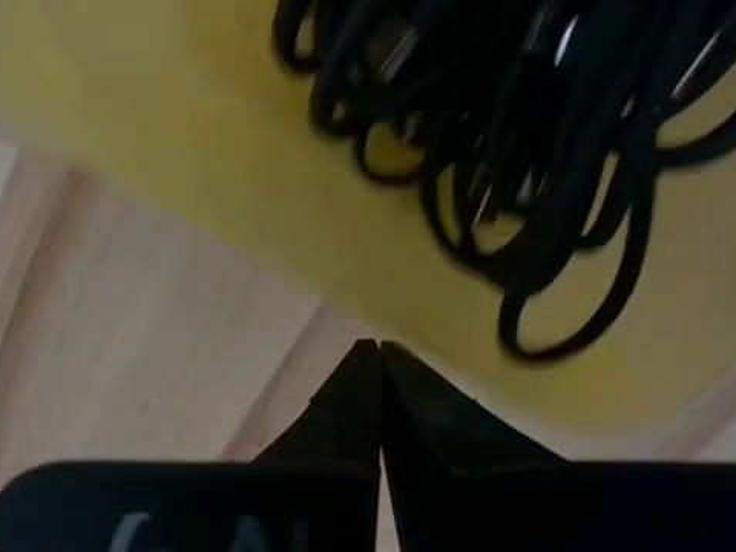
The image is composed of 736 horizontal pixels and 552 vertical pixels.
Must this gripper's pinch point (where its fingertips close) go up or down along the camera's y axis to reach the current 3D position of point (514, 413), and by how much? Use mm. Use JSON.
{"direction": "down", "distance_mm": 26}

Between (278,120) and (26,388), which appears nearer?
(278,120)

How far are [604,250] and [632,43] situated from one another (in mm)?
58

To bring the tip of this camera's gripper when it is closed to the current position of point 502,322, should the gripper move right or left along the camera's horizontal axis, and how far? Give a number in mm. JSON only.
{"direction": "right", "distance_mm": 37}

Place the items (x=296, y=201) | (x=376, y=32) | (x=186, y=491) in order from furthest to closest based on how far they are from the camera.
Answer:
(x=296, y=201) > (x=376, y=32) > (x=186, y=491)

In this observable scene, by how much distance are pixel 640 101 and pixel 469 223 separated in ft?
0.15

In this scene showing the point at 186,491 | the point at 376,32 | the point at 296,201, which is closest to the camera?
the point at 186,491

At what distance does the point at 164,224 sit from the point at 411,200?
0.231 feet

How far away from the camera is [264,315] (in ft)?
0.49

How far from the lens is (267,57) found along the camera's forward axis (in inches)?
4.86

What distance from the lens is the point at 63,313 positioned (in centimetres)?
14.8

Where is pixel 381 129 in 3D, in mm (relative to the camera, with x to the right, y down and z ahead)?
(3, -38, 131)

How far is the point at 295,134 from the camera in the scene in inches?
5.14

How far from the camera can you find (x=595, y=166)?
0.12 metres

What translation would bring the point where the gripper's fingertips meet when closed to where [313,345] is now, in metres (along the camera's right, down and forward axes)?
(-0.020, 0.002, 0.046)

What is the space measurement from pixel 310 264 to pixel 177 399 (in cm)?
6.7

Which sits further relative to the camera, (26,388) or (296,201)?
(26,388)

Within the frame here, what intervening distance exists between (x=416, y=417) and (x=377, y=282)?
0.258 ft

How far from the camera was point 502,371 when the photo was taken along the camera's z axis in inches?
6.37

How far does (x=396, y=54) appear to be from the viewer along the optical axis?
116mm

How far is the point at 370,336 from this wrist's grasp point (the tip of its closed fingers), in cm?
4.5

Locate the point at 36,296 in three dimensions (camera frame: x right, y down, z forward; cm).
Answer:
(-10.2, 0.6, 14.6)

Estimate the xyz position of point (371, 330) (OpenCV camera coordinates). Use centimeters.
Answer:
(0.1, 1.7, 15.4)

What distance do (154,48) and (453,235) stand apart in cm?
9.2

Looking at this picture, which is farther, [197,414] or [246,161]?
[197,414]

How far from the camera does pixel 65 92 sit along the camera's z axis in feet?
0.41

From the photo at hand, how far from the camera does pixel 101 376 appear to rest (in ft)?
0.52
